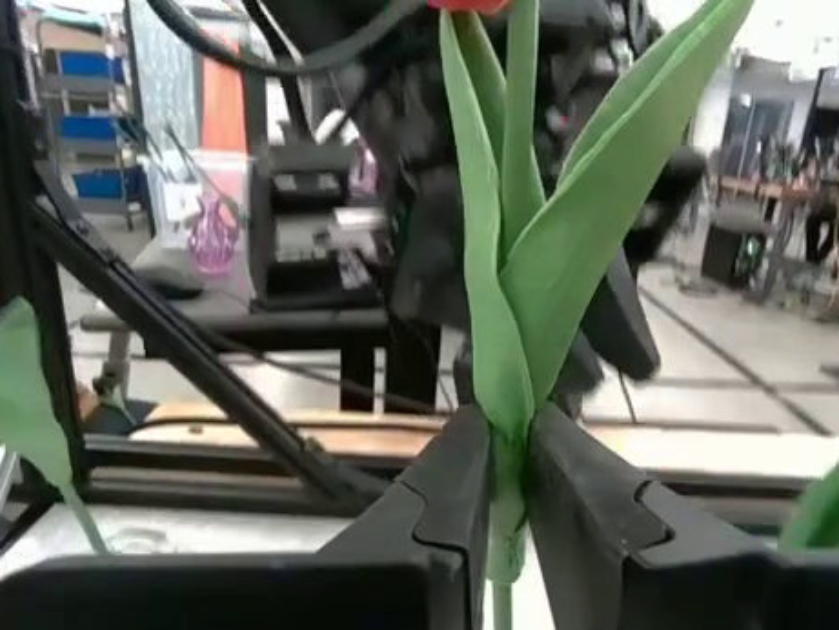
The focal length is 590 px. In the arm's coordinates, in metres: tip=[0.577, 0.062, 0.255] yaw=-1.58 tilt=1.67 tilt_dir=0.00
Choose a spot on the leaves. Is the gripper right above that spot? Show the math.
Leaves: at (561, 239)
Spot straight below the gripper: (508, 431)
Error right in the picture ≈ 0.008 m
Error up in the picture ≈ 0.011 m
Picture right, in the arm's axes = (cos(yaw), sin(yaw)) = (cos(-1.58), sin(-1.58)) = (-0.009, -1.000)
Picture up, in the arm's axes = (-sin(yaw), cos(yaw)) = (1.000, -0.009)
Move = error right × picture right + error up × picture up = 0.008 × (-0.009, -1.000) + 0.011 × (1.000, -0.009) = (0.011, -0.008) m
Goal = tip + move = (0.577, 0.062) + (0.011, -0.008) = (0.588, 0.054) m
Distance to move = √(0.011² + (-0.008)²) = 0.014 m
Lined up (within 0.02 m)? 0.014 < 0.02, so yes
